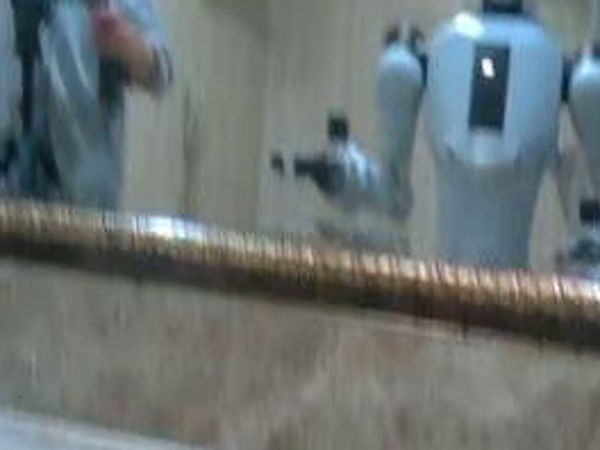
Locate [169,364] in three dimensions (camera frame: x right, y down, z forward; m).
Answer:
(-0.131, 0.110, 0.810)

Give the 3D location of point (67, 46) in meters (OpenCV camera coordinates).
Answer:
(-0.506, -0.296, 1.837)

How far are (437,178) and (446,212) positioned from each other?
0.060 metres

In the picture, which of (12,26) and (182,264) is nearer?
(182,264)

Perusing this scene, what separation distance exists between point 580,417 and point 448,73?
917 millimetres

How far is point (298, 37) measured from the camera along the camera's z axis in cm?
326.9

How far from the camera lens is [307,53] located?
3.257 meters

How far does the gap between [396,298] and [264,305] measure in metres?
0.139

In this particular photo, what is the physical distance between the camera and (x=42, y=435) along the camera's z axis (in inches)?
33.04

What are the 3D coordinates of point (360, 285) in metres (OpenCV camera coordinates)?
(0.059, 0.044, 0.721)

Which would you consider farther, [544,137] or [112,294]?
[544,137]

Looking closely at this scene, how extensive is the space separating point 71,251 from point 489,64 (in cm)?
89.4

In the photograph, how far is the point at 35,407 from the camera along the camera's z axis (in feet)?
2.855

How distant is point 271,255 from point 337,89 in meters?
2.276

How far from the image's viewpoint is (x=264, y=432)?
77.1 cm

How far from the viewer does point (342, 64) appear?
3.207m

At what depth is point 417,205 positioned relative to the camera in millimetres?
1585

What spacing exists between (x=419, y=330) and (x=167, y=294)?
0.268 metres

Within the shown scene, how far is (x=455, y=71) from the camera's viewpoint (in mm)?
1482

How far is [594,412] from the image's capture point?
25.47 inches
